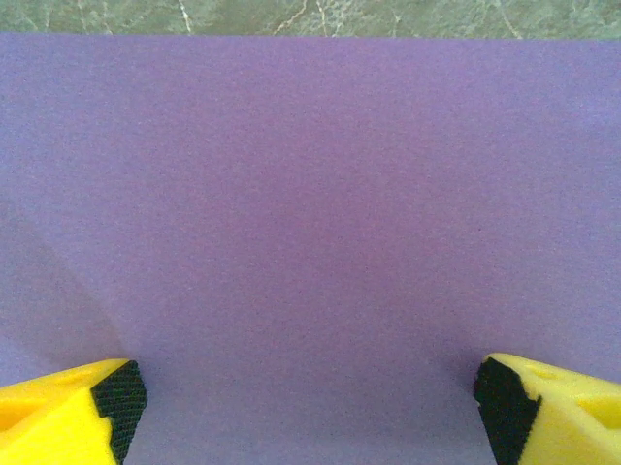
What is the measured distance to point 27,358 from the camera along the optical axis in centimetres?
9.2

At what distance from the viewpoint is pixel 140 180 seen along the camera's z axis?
0.287 ft

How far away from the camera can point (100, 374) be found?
0.081m

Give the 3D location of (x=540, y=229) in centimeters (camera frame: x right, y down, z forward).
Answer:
(5.5, -0.1, 8.8)

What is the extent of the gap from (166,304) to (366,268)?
4.8cm

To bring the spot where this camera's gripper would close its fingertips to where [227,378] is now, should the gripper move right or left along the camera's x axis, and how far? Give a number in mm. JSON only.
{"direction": "left", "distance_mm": 20}

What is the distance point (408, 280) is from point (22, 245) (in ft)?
0.299

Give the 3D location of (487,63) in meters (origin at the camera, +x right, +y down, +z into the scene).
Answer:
(0.040, -0.038, 0.084)

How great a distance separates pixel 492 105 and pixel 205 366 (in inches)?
3.56

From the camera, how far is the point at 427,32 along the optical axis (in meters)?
0.084

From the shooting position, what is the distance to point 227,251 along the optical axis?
8.9cm

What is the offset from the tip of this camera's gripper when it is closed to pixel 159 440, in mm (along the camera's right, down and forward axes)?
(-38, 17, 0)

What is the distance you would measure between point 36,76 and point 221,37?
4.3 cm

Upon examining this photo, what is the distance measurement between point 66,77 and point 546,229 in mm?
115

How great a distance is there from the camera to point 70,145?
87mm

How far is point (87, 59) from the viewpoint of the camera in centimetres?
8.5

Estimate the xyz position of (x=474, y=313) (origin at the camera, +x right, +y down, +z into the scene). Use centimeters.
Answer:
(4.0, 1.9, 9.0)

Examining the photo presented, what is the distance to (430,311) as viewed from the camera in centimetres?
9.0

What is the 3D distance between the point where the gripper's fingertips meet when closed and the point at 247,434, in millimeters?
22

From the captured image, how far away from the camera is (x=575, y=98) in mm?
85
